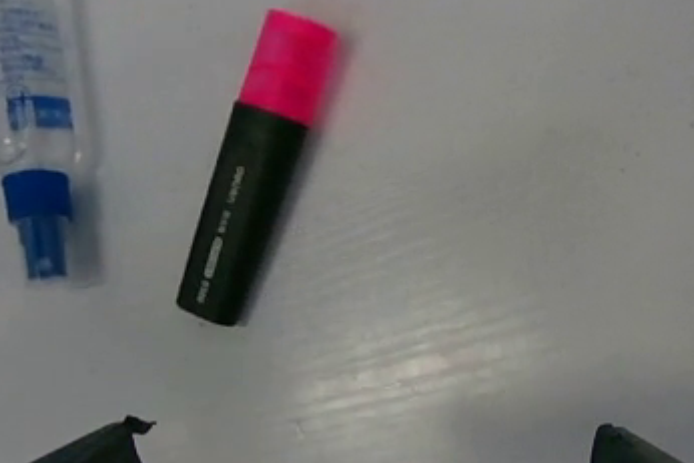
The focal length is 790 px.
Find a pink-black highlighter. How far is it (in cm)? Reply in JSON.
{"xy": [281, 97], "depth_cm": 25.5}
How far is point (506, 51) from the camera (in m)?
0.247
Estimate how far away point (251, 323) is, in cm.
27.4
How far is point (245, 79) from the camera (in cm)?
26.1
